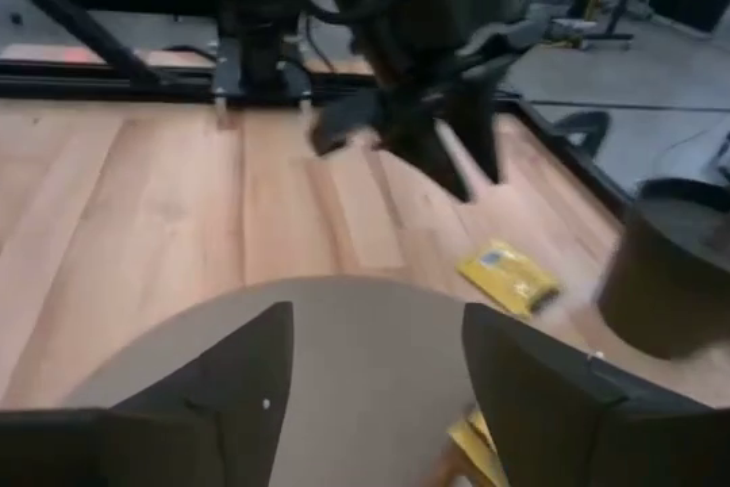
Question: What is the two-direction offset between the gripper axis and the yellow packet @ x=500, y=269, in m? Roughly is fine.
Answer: The alignment correction needed for the yellow packet @ x=500, y=269 in the gripper frame is 0.12 meters right and 0.10 meters down.

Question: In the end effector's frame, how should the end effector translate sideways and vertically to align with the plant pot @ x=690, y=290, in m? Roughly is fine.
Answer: Aligning the claw with the plant pot @ x=690, y=290 in the tool frame takes 0.21 meters right and 0.07 meters down.

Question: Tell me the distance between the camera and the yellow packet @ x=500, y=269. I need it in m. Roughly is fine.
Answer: It's about 0.37 meters away.

